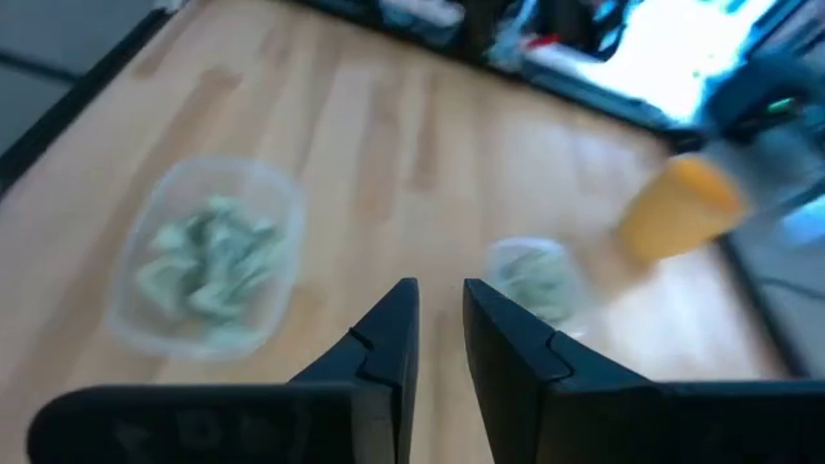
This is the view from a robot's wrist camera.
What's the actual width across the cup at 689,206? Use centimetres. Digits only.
7.7
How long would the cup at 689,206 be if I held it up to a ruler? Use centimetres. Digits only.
12.5
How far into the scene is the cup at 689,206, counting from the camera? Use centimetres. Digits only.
40.5
